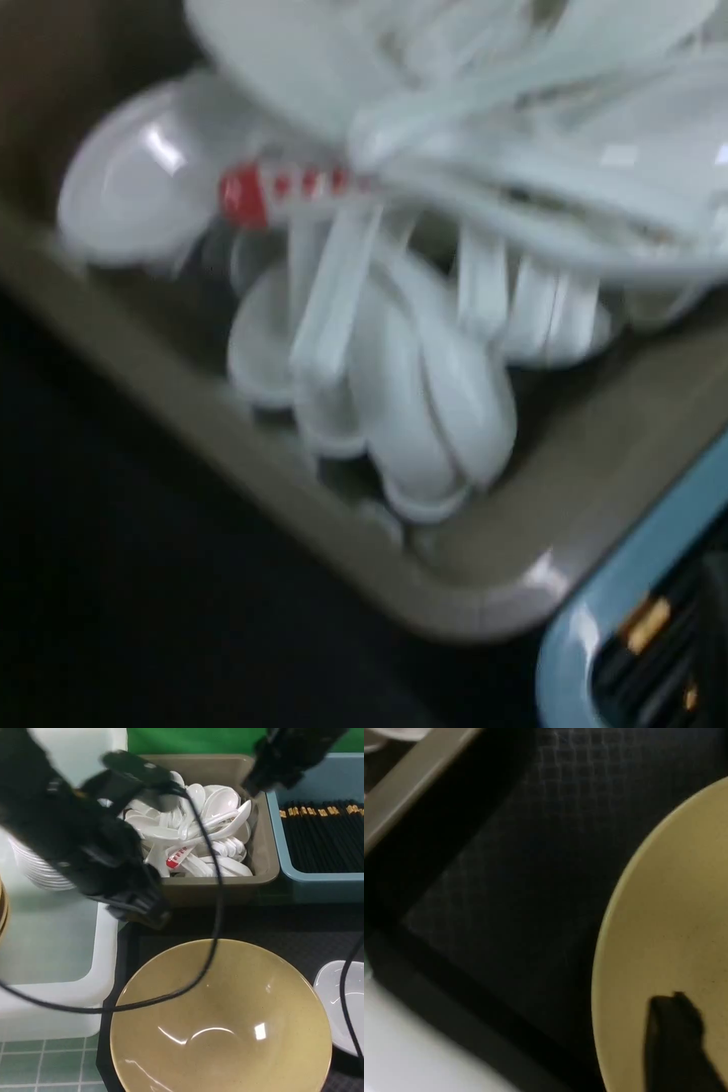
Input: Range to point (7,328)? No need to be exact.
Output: 31 cm or so.
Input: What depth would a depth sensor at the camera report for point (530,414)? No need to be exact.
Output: The camera is 30 cm from point (530,414).
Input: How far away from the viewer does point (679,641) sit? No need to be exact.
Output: The camera is 32 cm from point (679,641).
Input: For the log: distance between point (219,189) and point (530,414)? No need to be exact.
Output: Approximately 12 cm.
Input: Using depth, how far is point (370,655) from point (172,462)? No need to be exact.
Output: About 10 cm.
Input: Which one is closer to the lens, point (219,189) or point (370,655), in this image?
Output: Point (219,189), it seems.
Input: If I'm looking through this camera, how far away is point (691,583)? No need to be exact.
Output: 33 cm, roughly.
